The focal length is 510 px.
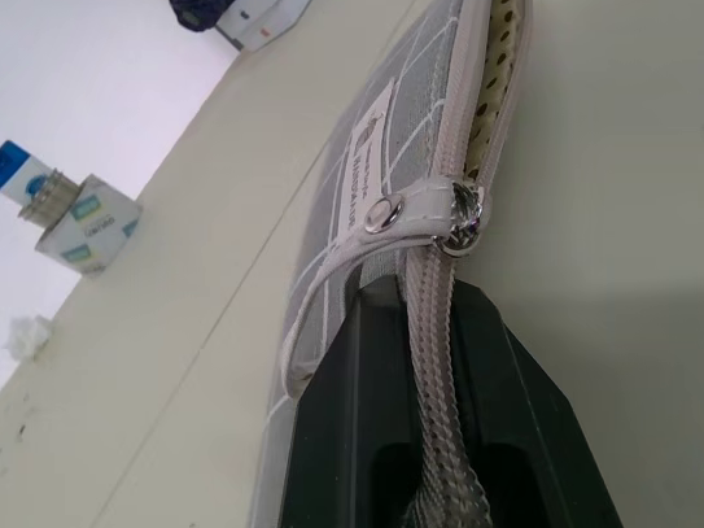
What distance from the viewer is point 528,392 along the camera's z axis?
0.065 m

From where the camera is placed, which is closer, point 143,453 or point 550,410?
point 550,410

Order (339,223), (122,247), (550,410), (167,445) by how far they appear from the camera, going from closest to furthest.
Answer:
(550,410)
(339,223)
(167,445)
(122,247)

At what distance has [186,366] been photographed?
0.261m

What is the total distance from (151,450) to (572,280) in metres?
0.203

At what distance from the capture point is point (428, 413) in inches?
2.54

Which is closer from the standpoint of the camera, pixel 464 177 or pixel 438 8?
pixel 464 177

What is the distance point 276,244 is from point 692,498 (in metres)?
0.211

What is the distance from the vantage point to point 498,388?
64mm

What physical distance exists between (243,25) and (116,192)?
21.8cm

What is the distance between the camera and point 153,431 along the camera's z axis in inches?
9.71

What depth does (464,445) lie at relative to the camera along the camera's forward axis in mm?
63

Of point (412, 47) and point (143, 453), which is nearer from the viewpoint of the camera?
point (412, 47)

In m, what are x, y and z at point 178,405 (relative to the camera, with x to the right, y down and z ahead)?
(-0.081, 0.066, 0.243)

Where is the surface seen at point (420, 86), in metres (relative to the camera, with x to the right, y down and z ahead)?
(0.016, -0.041, 0.116)

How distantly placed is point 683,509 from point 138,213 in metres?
0.528

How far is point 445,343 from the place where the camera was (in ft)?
0.227

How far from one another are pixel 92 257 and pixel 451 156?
1.620ft

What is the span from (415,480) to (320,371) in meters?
0.018

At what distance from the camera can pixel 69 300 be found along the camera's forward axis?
0.548 m

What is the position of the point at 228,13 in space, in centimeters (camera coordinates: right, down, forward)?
(-12.8, -26.1, 52.4)

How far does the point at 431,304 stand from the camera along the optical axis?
0.233 feet

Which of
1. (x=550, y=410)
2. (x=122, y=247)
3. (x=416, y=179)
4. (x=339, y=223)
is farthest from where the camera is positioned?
(x=122, y=247)
